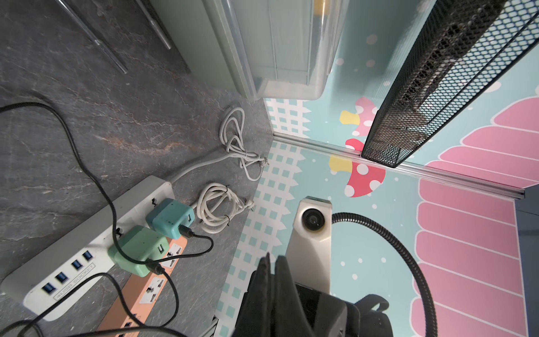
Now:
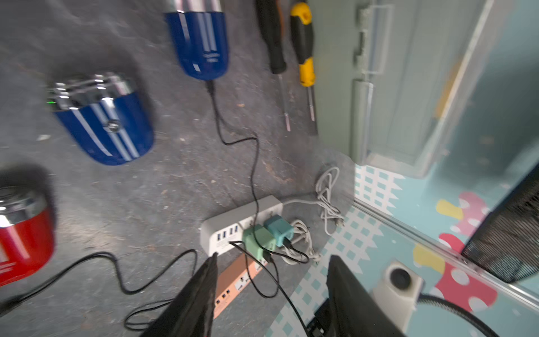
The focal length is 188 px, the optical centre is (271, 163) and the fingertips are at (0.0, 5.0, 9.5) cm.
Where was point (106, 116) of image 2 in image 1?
out of view
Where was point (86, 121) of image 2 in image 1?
out of view
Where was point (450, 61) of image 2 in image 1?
out of view
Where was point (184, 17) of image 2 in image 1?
out of view
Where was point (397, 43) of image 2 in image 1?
out of view
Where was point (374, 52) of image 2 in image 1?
out of view
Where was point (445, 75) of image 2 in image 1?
out of view
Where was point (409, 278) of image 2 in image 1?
[321, 216]
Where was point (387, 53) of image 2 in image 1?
out of view
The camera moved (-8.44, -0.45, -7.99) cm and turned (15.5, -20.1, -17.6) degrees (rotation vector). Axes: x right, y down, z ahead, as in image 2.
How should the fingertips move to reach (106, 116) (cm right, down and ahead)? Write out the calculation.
Match in image 1: out of view, so can't triangulate
Depth: about 14.5 cm
Right of the camera: about -12.8 cm
Down from the camera: about -3.4 cm
From the fingertips = (right, down, depth) - fingertips = (-12.8, -3.4, 14.5) - (0.0, 5.0, 9.5) = (-12.8, -8.4, 5.0) cm
Between the fingers? no
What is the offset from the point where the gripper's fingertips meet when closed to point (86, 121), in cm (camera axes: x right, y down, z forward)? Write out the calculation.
Match in image 1: out of view, so can't triangulate
Depth: about 13.9 cm
Right of the camera: about -13.8 cm
Down from the camera: about -2.9 cm
From the fingertips = (right, down, depth) - fingertips = (-13.8, -2.9, 13.9) - (0.0, 5.0, 9.5) = (-13.8, -7.9, 4.4) cm
Between the fingers? no
